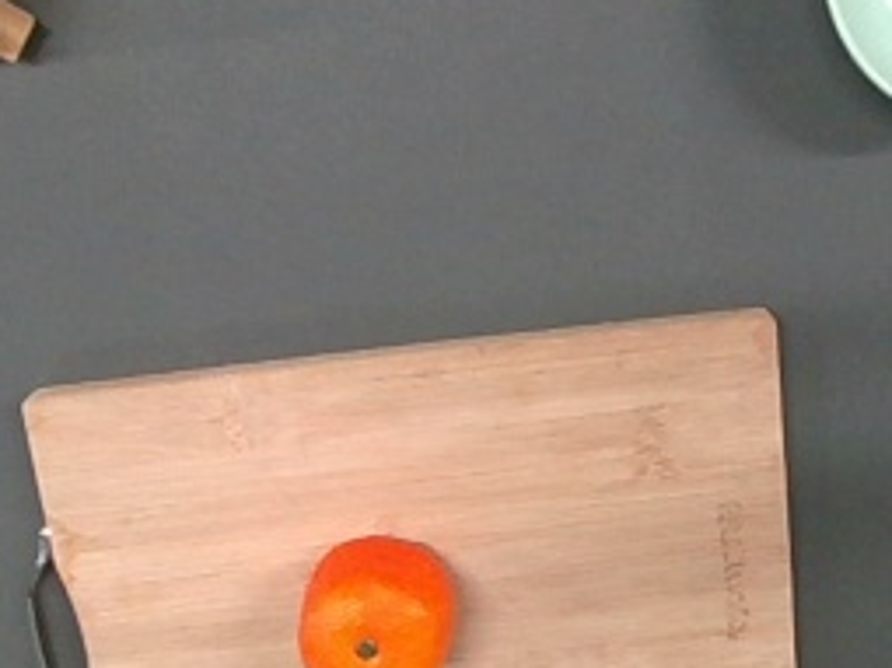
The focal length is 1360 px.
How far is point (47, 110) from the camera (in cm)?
57.3
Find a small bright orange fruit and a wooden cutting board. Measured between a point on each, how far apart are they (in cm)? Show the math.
Small bright orange fruit: at (379, 592), depth ~ 56.7 cm
Wooden cutting board: at (596, 470), depth ~ 60.9 cm
Offset across the image ~ 10.5 cm
Depth offset = 60.9 - 56.7 = 4.2 cm
Distance = sqrt(offset across the image**2 + depth offset**2) = sqrt(10.5**2 + 4.2**2) = 11.3 cm
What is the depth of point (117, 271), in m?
0.592
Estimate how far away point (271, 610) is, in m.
0.623
